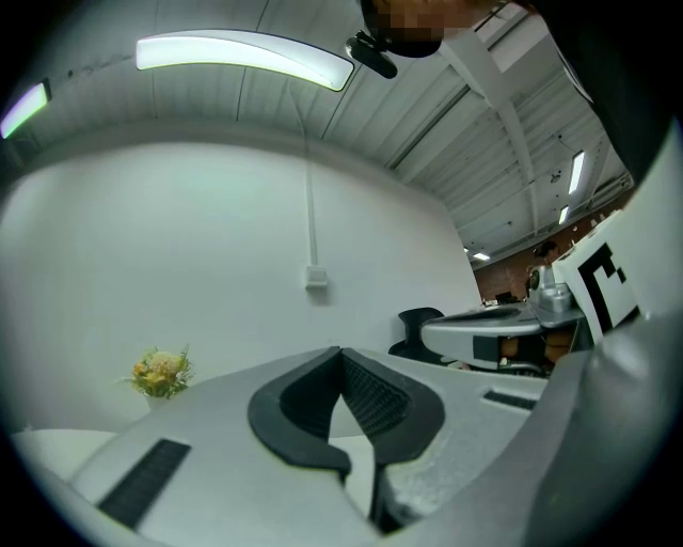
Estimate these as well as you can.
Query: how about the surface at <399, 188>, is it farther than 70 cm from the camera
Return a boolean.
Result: true
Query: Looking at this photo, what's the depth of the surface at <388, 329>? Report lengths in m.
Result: 0.772
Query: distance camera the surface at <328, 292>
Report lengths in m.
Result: 0.704
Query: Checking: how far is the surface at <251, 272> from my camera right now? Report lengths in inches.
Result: 23.1
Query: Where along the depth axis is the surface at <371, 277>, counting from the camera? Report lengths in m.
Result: 0.846
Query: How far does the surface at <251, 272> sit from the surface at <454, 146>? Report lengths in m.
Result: 2.178
